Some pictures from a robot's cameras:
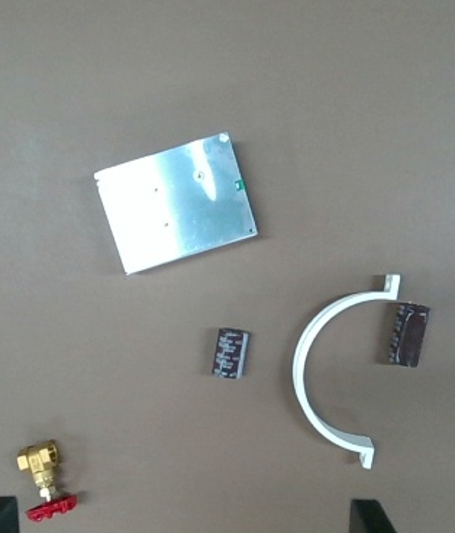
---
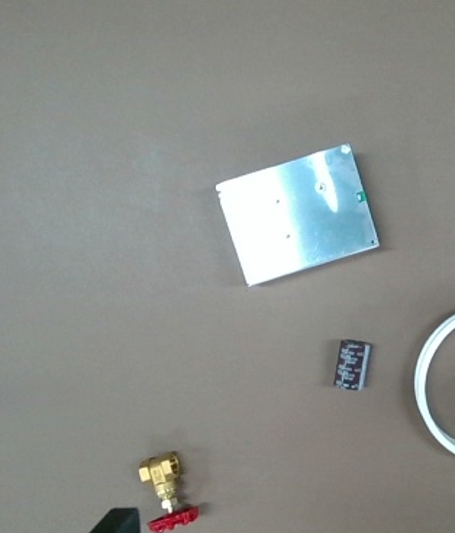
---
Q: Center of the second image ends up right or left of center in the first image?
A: left
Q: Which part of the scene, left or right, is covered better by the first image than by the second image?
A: right
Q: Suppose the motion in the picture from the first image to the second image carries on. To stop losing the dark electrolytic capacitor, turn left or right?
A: right
